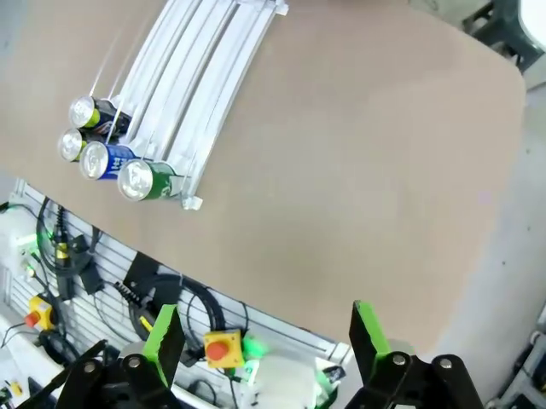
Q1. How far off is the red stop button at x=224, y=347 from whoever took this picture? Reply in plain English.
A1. Measured from the camera, the red stop button at x=224, y=347 is 58 centimeters away.

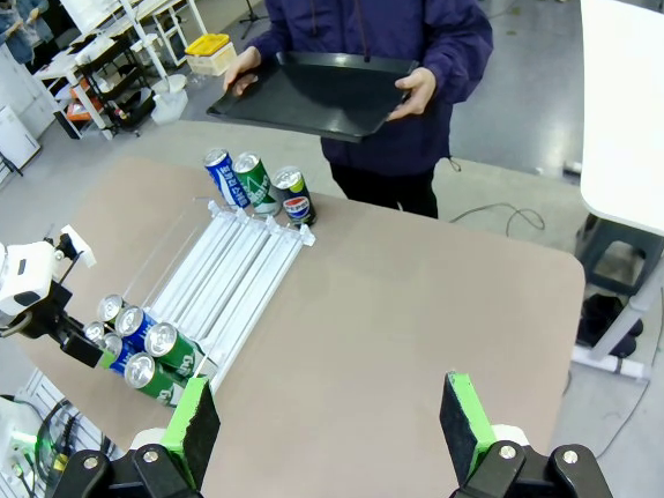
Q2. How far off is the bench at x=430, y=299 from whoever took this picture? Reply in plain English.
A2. Measured from the camera, the bench at x=430, y=299 is 63 centimeters away.

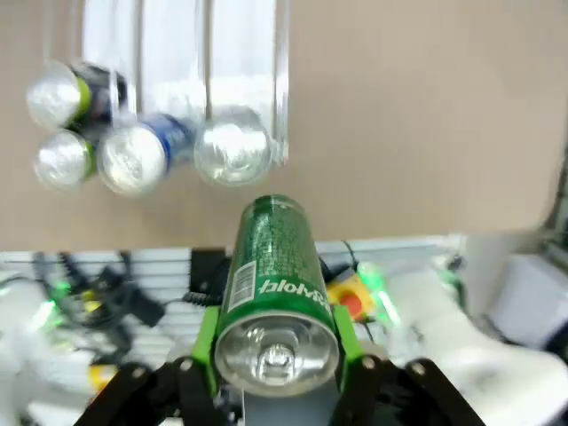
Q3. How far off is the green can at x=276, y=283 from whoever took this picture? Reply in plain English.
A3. Measured from the camera, the green can at x=276, y=283 is 12 centimeters away.

